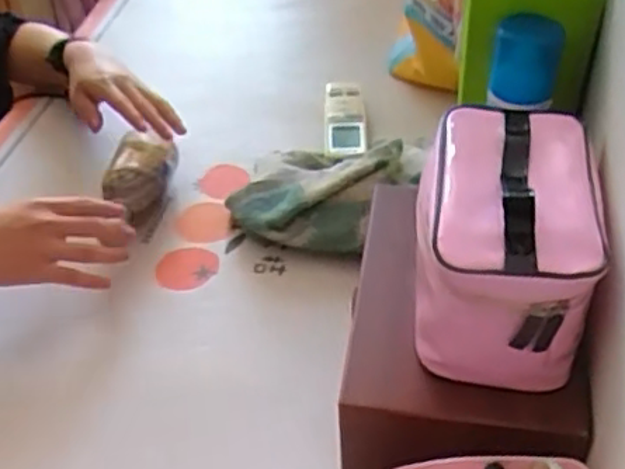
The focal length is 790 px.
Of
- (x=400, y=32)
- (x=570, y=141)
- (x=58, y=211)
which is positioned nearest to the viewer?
(x=570, y=141)

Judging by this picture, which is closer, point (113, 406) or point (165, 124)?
point (113, 406)

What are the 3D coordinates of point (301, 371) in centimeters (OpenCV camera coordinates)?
(-1.0, 12.6, 72.8)

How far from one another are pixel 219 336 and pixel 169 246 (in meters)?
0.14

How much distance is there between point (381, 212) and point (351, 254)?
0.241 feet

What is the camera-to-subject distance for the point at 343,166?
86.2 cm

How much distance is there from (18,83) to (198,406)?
0.59 metres

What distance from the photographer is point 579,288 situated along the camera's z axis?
0.51 meters

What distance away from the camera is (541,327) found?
1.693 ft

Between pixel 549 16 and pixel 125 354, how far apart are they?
49.7 cm

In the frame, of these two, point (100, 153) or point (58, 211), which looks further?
point (100, 153)

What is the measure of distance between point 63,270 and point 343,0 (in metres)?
0.66

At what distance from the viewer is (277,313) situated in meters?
0.78

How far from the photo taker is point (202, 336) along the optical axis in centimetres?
76.8

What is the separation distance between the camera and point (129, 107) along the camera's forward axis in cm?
86.8

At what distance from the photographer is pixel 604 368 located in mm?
546

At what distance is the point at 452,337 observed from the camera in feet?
1.84

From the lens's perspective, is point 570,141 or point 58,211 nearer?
point 570,141

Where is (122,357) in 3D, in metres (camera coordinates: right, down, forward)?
(-0.181, 0.117, 0.754)

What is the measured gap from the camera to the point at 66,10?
5.371ft

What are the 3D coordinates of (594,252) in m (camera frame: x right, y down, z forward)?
(0.181, 0.011, 0.508)

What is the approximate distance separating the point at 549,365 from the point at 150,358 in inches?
14.87

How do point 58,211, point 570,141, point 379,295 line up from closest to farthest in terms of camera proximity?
point 570,141 < point 379,295 < point 58,211
